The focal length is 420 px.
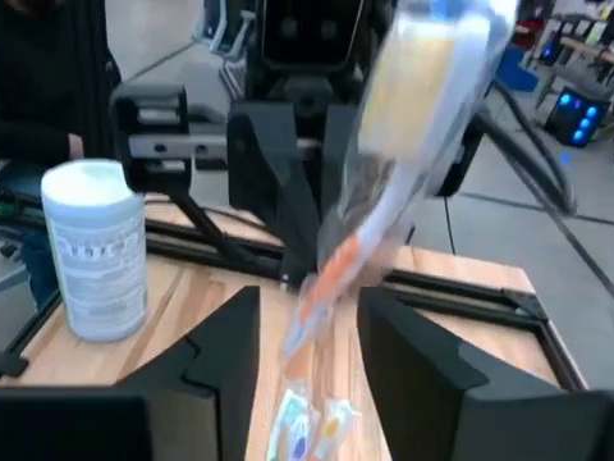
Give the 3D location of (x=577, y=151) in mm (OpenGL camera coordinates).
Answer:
(2709, 792, -4413)

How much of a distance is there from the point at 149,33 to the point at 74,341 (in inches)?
187.01

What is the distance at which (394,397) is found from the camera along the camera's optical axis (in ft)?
0.268

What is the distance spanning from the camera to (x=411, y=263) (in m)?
0.792

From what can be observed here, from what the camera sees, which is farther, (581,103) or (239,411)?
(581,103)

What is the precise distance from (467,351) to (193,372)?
0.045 meters

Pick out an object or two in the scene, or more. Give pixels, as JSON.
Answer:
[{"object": "wrapped toothbrush", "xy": [398, 167]}]

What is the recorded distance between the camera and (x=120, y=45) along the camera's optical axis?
12.987 ft

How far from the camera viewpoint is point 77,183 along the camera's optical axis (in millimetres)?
437

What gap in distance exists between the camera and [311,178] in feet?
0.663

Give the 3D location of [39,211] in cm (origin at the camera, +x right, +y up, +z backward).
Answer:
(-47.7, 3.3, -69.6)

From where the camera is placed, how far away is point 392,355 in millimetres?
82

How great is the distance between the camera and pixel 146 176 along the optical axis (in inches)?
8.48

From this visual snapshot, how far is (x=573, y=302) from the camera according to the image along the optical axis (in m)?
2.322

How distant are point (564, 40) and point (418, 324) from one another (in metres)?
6.397

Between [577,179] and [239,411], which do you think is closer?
[239,411]

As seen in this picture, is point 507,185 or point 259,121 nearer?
point 259,121

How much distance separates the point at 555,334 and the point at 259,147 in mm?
690
